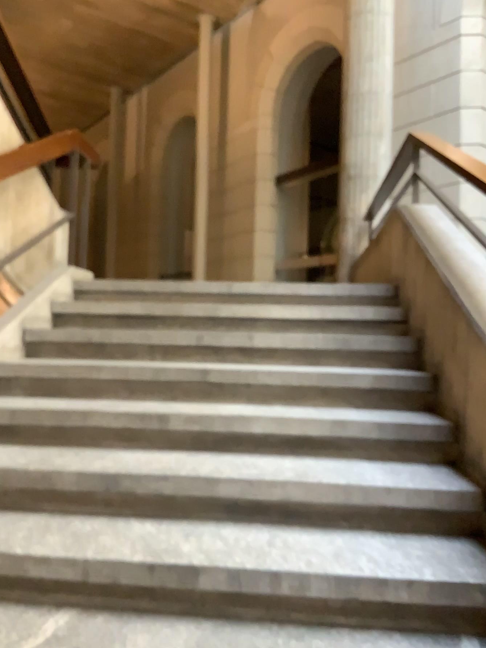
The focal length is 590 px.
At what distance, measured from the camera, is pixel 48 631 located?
1.47 metres

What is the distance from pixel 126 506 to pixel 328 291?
1.99 meters

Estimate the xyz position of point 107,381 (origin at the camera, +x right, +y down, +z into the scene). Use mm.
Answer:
(-596, 254, 2600)

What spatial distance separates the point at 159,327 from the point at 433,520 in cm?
174

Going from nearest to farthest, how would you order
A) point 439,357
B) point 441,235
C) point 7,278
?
point 439,357
point 441,235
point 7,278

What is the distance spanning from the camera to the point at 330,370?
2574 mm

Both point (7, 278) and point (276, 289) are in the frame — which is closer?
point (7, 278)

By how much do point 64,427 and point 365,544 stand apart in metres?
1.22

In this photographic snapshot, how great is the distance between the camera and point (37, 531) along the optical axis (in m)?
1.74

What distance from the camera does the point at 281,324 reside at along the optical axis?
3102mm

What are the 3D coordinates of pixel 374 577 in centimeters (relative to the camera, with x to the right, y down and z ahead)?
(34, 66, 154)

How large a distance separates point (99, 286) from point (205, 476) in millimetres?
2168

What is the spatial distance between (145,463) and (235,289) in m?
1.83

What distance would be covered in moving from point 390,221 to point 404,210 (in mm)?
170

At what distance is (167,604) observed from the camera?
5.24ft

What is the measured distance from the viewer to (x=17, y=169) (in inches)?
115

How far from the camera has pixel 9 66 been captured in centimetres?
326

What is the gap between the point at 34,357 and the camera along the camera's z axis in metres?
2.84

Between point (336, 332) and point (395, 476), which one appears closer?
point (395, 476)

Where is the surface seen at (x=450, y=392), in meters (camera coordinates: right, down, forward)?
(0.75, 0.25, 2.15)

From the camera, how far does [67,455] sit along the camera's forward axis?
201 centimetres

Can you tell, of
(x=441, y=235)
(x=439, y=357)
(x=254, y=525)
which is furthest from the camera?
(x=441, y=235)

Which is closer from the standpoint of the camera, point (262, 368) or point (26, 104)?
point (262, 368)
